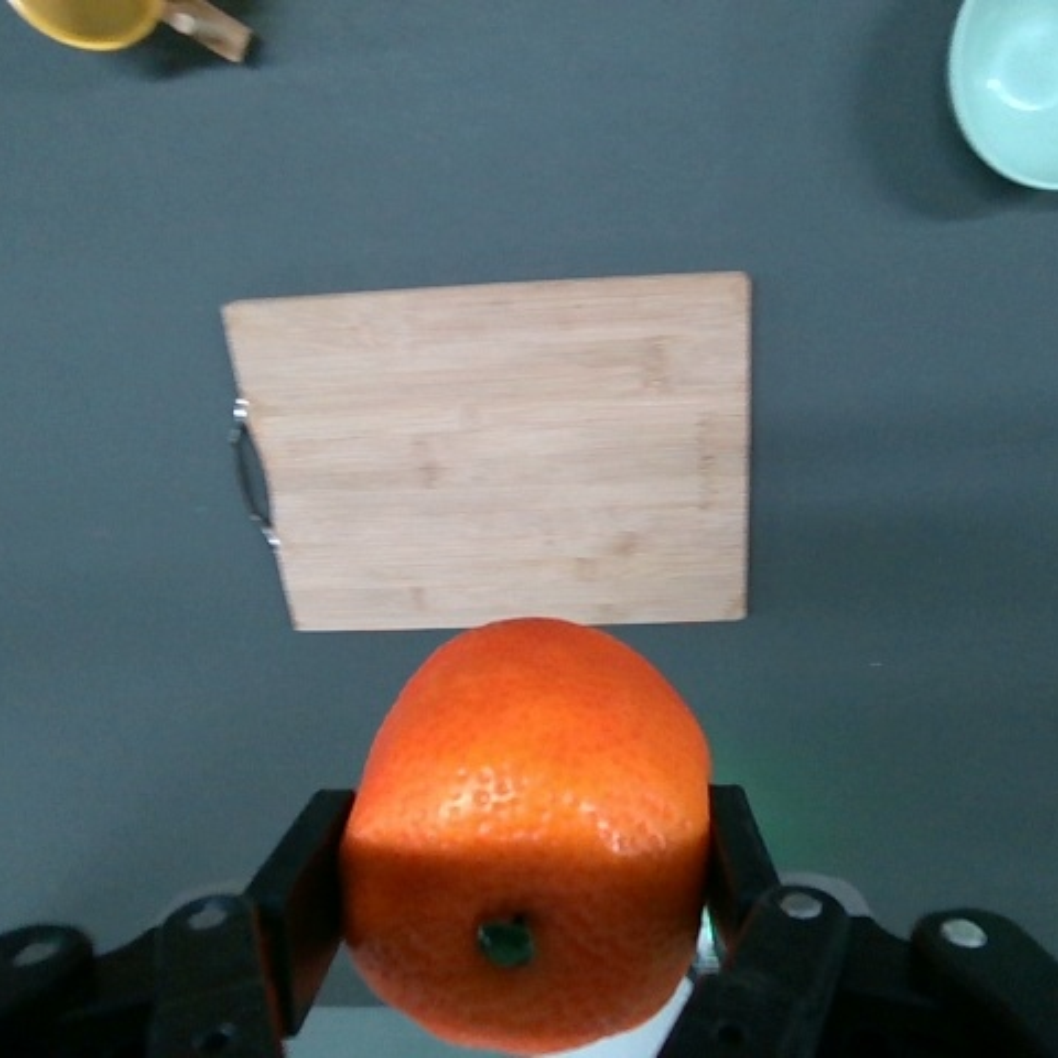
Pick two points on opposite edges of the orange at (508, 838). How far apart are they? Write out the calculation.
Real size ~ 6.1 cm
Endpoints: (342, 838), (713, 838)
Size in the image = 713 - 342 = 371 px
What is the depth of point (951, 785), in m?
0.668
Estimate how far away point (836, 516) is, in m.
0.585
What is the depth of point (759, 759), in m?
0.667
